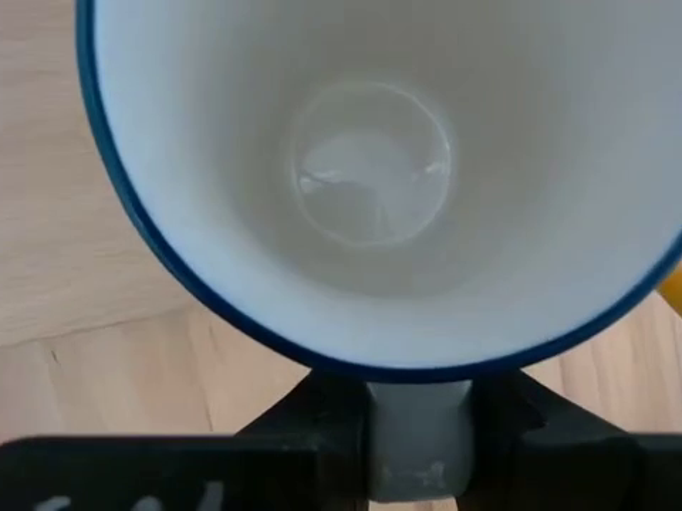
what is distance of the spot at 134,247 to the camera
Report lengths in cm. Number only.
17.1

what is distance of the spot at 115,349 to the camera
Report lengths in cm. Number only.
31.2

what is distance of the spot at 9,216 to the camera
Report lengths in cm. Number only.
16.6

